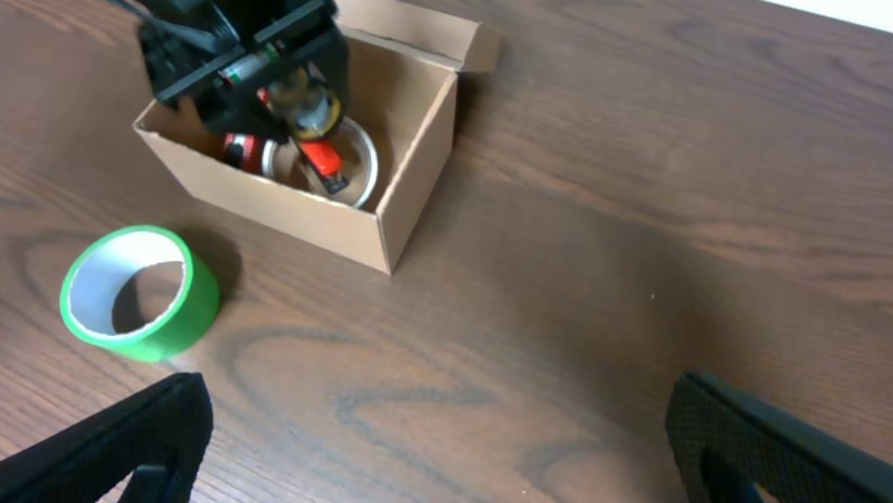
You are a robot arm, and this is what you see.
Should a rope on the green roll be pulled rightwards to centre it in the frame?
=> yes
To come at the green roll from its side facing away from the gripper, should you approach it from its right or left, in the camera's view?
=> left
